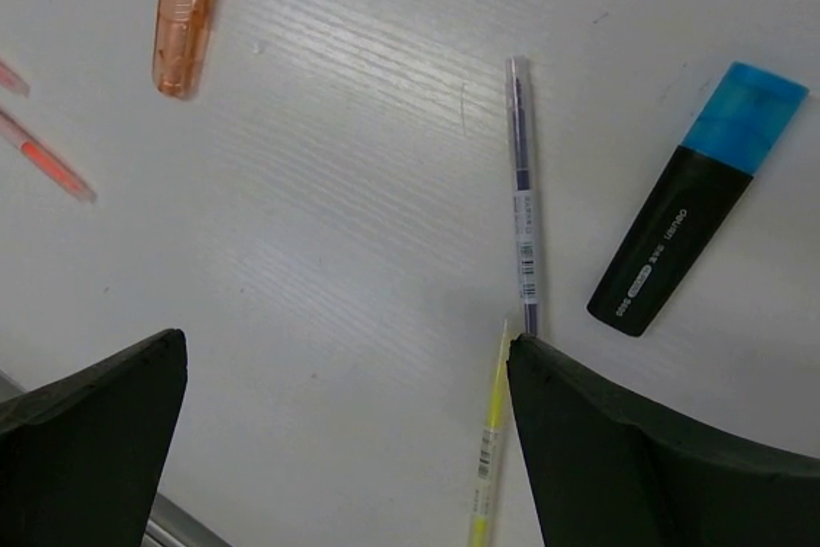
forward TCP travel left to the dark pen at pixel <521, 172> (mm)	103
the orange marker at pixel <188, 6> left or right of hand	left
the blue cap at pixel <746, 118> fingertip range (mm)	161
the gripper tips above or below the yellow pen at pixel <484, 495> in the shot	above
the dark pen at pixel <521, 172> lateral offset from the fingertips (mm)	right by 69
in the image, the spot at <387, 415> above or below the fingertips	below
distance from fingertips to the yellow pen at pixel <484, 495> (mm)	165
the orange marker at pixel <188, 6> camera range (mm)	274
